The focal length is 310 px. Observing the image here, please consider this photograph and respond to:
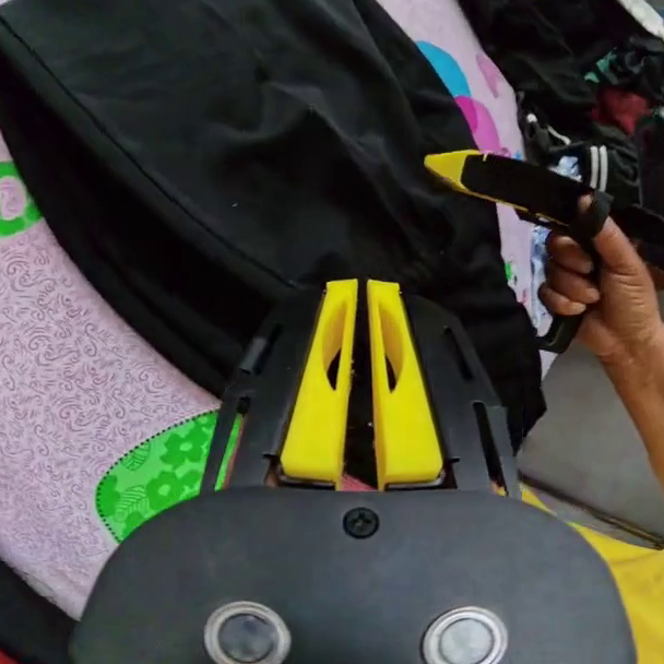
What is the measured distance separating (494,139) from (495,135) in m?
0.013

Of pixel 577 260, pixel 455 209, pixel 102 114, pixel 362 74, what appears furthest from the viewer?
pixel 455 209

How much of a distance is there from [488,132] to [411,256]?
356 millimetres

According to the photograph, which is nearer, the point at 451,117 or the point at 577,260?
the point at 577,260

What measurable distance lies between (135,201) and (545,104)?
2.617ft

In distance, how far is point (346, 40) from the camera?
19.3cm

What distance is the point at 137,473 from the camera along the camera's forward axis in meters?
0.178

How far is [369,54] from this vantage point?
20.6 cm

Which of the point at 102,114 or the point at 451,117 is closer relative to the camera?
the point at 102,114

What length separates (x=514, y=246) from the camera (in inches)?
18.60

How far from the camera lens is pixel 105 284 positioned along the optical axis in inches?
6.08

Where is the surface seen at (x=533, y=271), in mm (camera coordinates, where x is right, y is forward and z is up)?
(402, 525, 112)

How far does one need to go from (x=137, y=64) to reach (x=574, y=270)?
33.0 centimetres

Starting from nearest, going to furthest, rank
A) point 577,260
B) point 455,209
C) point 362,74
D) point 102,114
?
point 102,114 < point 577,260 < point 362,74 < point 455,209

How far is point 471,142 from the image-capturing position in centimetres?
29.4

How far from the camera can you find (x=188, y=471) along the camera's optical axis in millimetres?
205

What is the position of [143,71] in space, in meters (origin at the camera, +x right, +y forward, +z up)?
(-0.127, 0.130, 0.161)

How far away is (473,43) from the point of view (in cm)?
37.7

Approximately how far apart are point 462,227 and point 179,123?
0.285 metres

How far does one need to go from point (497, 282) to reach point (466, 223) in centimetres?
9.0

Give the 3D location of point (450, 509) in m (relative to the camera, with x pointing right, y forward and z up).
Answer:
(0.022, 0.052, -0.035)

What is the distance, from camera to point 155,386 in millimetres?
188

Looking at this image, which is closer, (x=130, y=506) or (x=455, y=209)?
(x=130, y=506)
